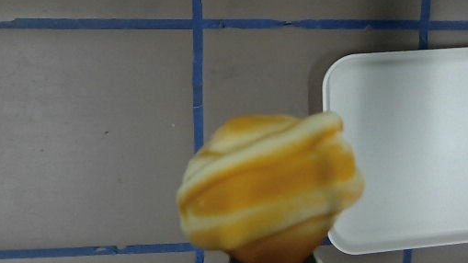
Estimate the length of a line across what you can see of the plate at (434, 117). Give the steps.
True size ≈ 22.1 cm
Edge pixels: (424, 51), (433, 244)
Apparent size = √((433 − 424)² + (244 − 51)²) = 193 px
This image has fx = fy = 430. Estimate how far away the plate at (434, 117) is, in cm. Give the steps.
Depth = focal length × true size / apparent size = 430 × 22.1 / 193 = 49.2 cm
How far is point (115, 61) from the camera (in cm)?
42.5
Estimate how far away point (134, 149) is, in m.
0.44
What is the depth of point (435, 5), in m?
0.45
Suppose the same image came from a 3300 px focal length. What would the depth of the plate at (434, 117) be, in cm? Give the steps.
Depth = focal length × true size / apparent size = 3300 × 22.1 / 193 = 377.9 cm
